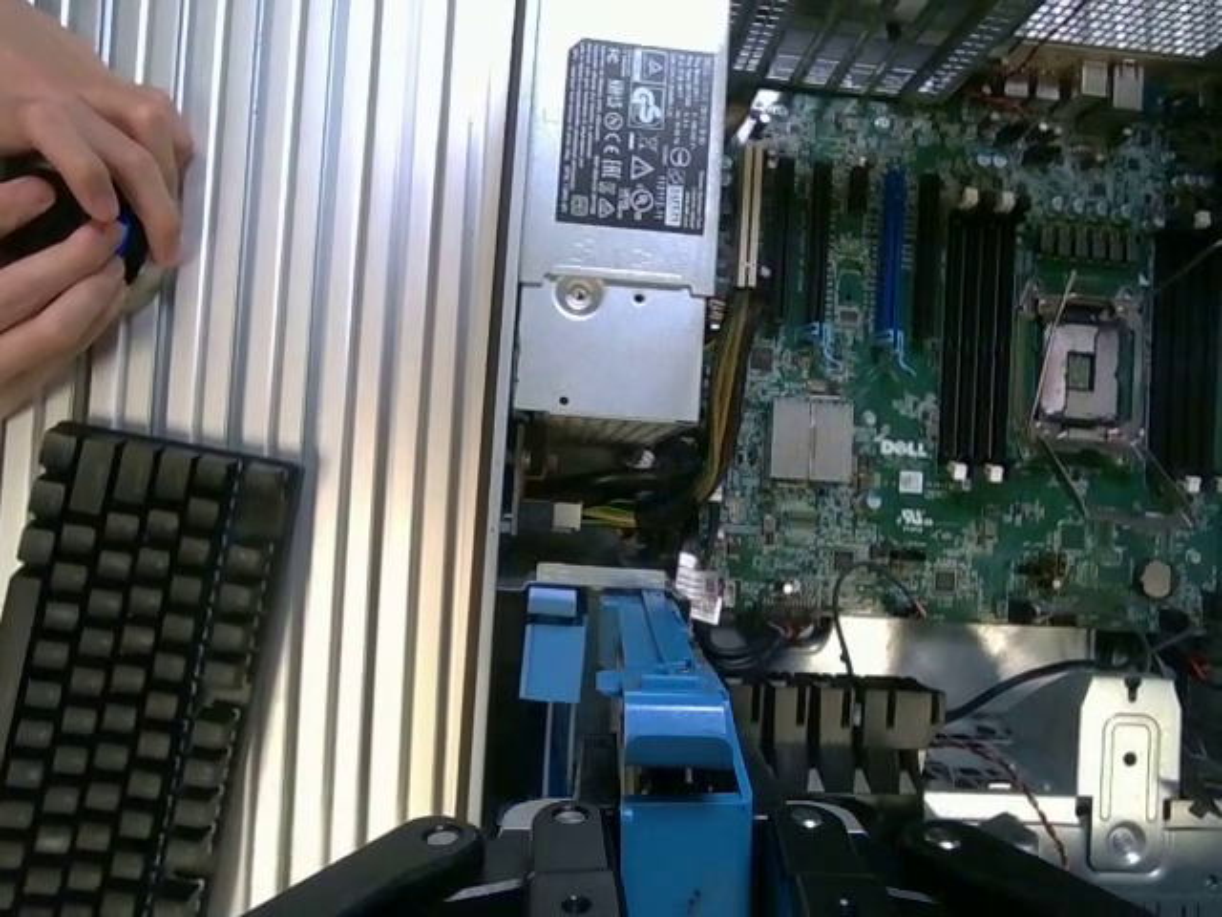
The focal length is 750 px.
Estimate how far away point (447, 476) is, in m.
0.411
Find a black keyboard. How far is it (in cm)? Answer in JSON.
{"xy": [138, 602], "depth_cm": 35.9}
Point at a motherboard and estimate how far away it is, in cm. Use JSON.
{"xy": [982, 396], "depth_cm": 40.6}
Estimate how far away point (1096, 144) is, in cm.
41.8
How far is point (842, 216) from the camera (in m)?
0.407
